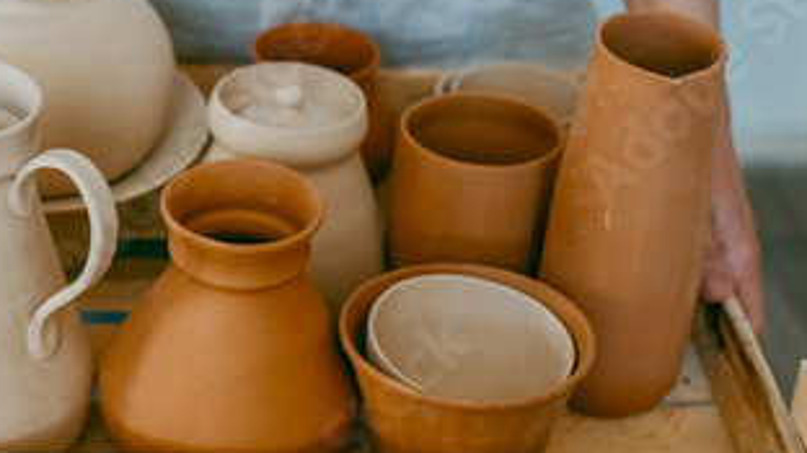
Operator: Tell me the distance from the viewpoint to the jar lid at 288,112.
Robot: 1.017 m
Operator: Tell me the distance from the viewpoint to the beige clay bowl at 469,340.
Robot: 0.982 m
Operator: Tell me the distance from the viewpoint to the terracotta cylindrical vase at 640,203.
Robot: 0.963 m
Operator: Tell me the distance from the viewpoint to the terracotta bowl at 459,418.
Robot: 0.901 m
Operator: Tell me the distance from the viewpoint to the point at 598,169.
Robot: 0.966 m
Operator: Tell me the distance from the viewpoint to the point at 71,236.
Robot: 1.069 m
